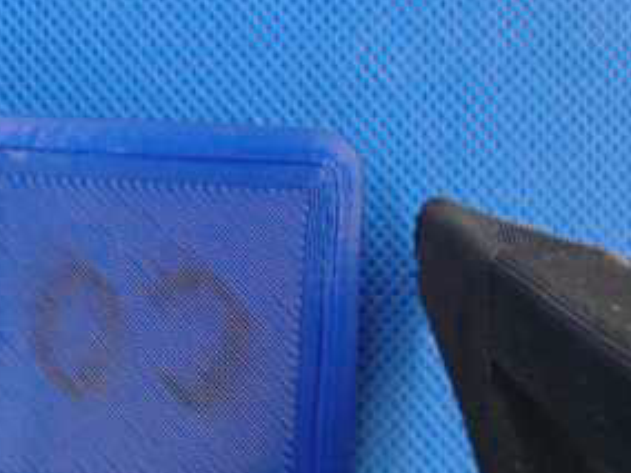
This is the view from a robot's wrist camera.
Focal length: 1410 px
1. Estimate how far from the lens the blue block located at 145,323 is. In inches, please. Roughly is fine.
6in.
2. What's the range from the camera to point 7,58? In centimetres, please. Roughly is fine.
17cm.
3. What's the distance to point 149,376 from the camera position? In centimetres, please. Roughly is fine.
14cm.
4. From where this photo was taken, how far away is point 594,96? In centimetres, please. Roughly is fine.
18cm.
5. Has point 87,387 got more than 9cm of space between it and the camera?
Yes.
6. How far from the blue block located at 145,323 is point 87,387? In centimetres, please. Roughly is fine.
1cm.
